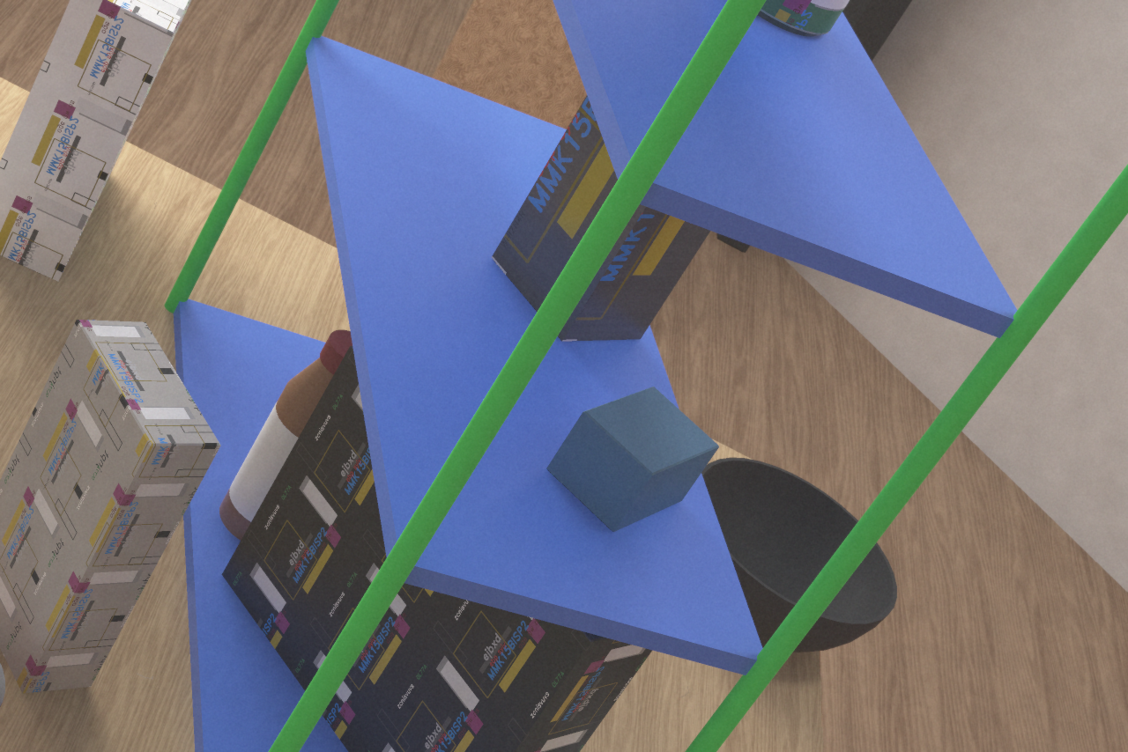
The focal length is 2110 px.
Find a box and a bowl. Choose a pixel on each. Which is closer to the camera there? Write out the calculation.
Box: at (93, 500), depth: about 100.4 cm
Bowl: at (794, 551), depth: about 148.3 cm
Comparison: 100.4 < 148.3
Closer: box
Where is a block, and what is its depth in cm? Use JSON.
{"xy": [632, 458], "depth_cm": 99.3}
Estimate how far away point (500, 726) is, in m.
1.042
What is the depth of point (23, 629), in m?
1.050
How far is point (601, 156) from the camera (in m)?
1.105
